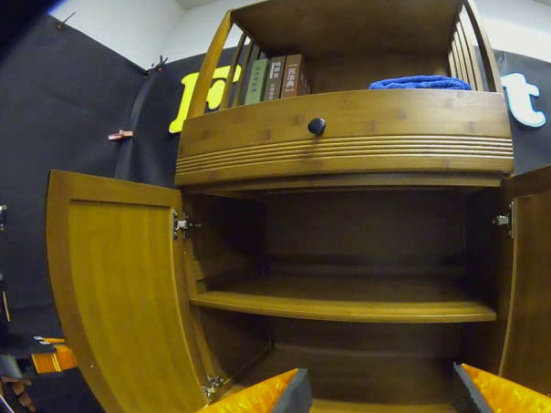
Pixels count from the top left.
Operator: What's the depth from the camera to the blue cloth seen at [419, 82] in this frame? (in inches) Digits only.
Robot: 18.3
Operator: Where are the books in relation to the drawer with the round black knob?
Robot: The books are standing above the drawer, on its left side.
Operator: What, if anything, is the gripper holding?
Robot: The gripper is not holding anything.
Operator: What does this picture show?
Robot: It shows a wooden cabinet with its doors open and empty shelves inside, with books and a blue cloth on top, seen from above a gripper's orange jaws.
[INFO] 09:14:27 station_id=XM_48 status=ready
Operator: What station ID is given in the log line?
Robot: XM_48
